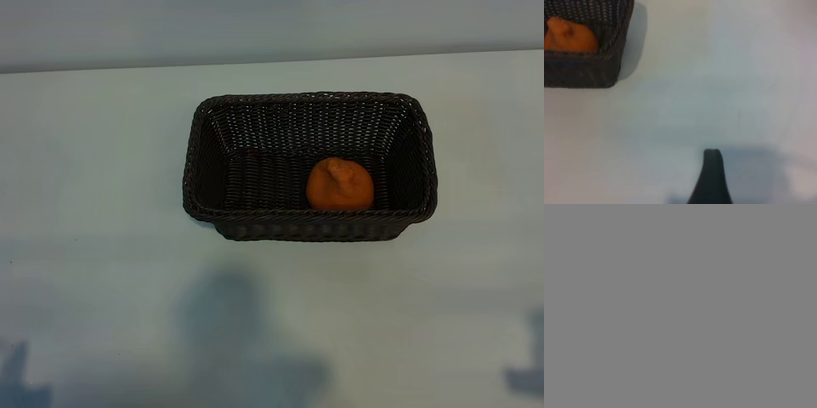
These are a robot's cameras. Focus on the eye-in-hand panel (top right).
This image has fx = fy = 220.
Which lies at the greater depth: the surface at 695,96 or the surface at 798,45? Answer in JSON.
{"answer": "surface at 798,45"}
I'm wondering how far the surface at 620,124 is from the surface at 695,96. Use m. Answer in JSON.
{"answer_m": 0.143}
What's the range from the camera to the surface at 675,72, in m? Answer in JSON.
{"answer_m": 0.436}
Work out how far the surface at 631,195 is from the camera's viewpoint. Use m. Answer in JSON.
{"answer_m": 0.307}
